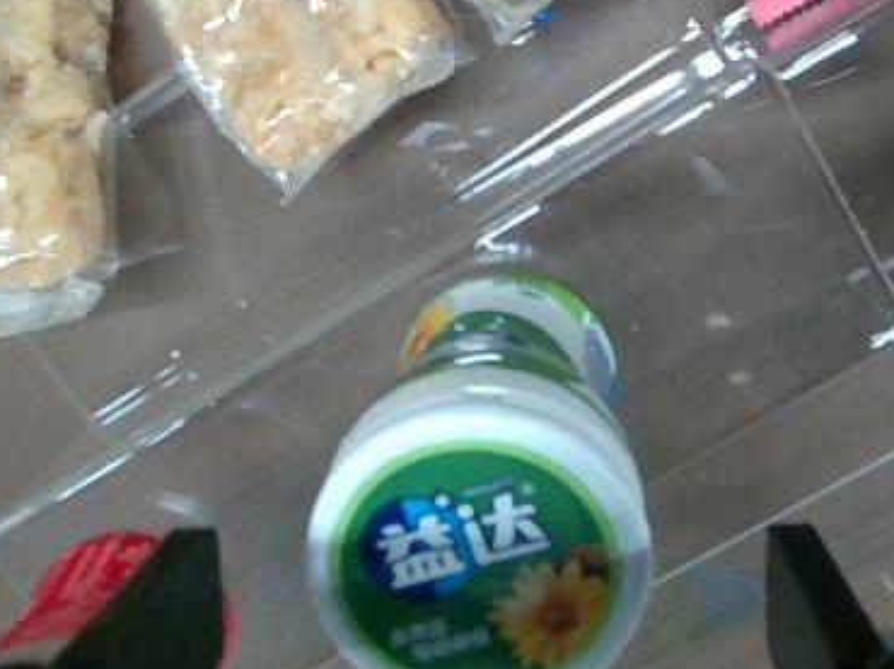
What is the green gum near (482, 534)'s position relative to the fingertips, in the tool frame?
0.3cm to the left, then 0.5cm up, then 1.0cm back
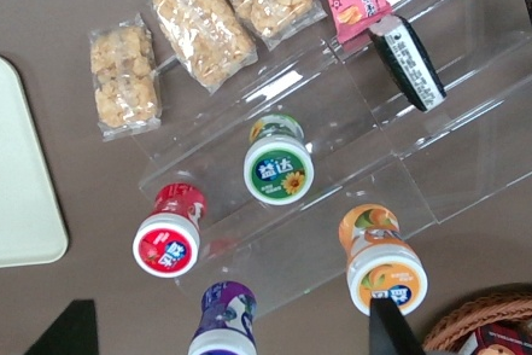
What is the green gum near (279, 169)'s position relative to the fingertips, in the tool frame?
1.8cm to the right, then 0.5cm up, then 21.4cm forward
